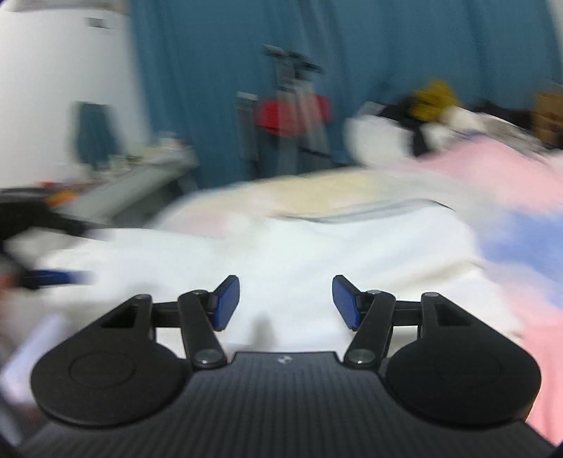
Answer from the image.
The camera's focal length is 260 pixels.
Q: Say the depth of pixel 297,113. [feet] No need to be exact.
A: 4 ft
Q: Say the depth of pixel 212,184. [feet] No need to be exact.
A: 6 ft
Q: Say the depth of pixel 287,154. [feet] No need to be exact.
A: 5 ft
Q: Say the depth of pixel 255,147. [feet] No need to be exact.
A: 4 ft
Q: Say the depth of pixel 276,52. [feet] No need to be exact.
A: 4 ft
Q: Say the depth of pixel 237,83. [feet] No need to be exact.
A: 5 ft
